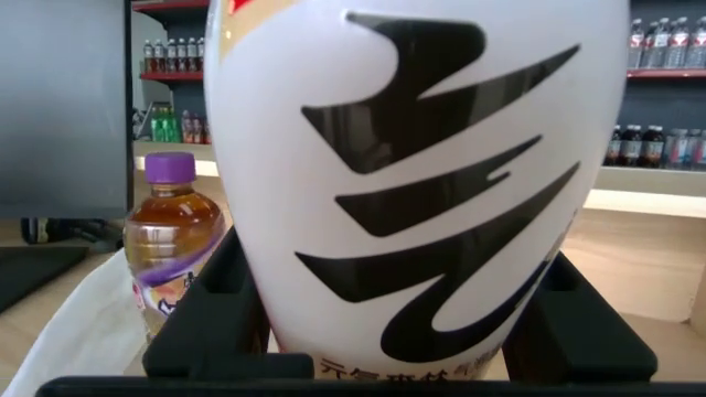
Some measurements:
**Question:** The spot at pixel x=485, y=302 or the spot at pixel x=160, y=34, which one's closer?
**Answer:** spot at pixel x=485, y=302

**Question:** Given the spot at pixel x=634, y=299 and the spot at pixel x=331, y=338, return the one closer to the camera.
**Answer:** spot at pixel x=331, y=338

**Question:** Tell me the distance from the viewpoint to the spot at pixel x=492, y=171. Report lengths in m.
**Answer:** 0.052

